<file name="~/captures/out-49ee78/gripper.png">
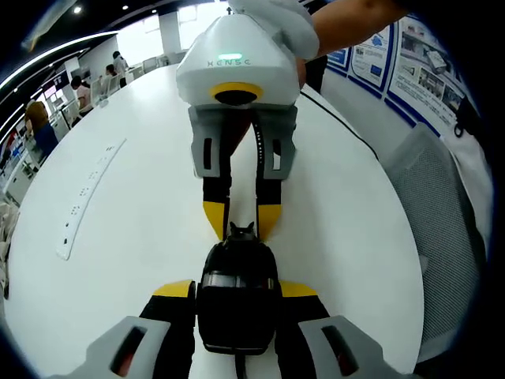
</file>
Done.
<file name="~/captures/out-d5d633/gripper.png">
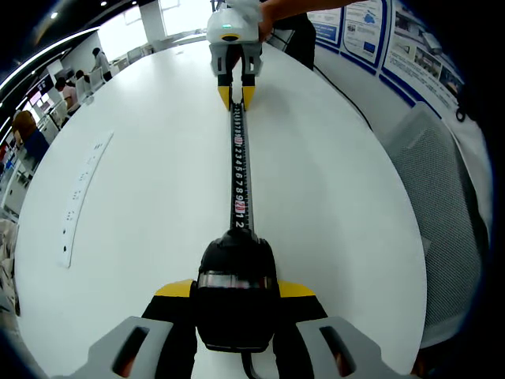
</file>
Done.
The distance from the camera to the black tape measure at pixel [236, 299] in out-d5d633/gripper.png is 6.7 cm.
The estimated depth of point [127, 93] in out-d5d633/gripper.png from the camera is 40.8 cm.
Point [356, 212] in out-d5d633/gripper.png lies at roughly 17.8 cm from the camera.
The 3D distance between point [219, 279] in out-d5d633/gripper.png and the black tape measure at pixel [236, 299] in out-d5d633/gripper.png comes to 1.3 cm.
